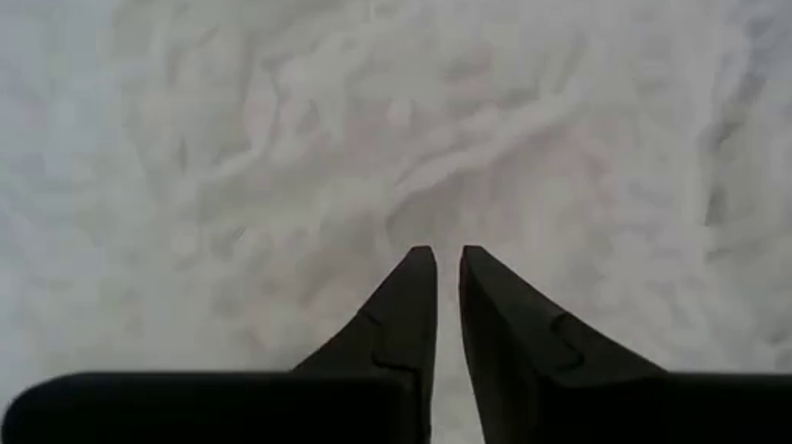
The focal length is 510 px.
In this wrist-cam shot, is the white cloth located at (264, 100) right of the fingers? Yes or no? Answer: no
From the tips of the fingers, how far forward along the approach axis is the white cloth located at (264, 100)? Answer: Estimated 10.7 centimeters.
